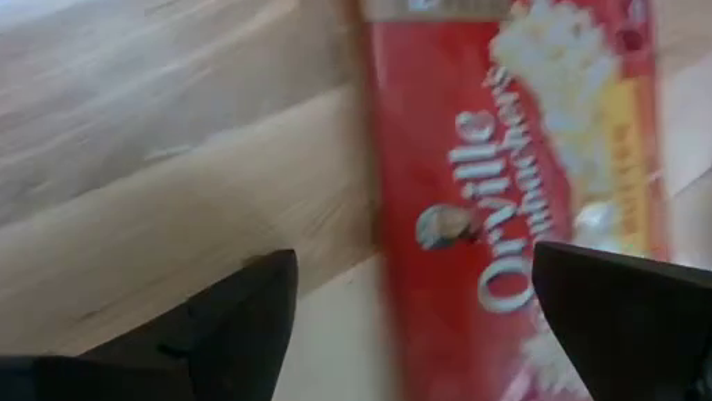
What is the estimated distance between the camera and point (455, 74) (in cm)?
11.7

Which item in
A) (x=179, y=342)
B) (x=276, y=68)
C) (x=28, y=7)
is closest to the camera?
(x=179, y=342)

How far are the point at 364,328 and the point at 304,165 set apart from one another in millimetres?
45

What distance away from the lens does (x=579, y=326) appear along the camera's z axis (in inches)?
3.31

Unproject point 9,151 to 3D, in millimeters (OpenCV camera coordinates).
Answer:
(-64, -9, 84)

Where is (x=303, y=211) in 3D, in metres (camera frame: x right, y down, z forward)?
(-0.013, 0.003, 0.111)

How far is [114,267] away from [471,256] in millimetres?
86

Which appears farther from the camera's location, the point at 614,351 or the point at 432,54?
the point at 432,54

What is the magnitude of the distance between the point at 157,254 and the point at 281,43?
0.183ft

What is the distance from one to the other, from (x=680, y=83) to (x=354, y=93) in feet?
0.511

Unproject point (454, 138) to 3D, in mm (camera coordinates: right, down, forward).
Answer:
(26, -17, 118)

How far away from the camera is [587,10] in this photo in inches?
5.47

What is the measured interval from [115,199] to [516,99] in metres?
0.104

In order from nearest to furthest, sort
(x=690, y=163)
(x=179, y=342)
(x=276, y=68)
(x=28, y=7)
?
(x=179, y=342) < (x=28, y=7) < (x=276, y=68) < (x=690, y=163)

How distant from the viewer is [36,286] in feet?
0.282

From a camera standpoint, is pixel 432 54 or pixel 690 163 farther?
pixel 690 163

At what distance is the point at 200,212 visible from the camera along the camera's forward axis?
99mm

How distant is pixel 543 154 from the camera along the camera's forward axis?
0.430 ft

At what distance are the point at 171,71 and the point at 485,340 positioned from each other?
105mm

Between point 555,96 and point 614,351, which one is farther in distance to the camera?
point 555,96

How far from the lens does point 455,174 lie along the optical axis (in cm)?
11.9

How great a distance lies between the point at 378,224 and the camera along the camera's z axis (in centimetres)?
12.0

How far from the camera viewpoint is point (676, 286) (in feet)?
0.225
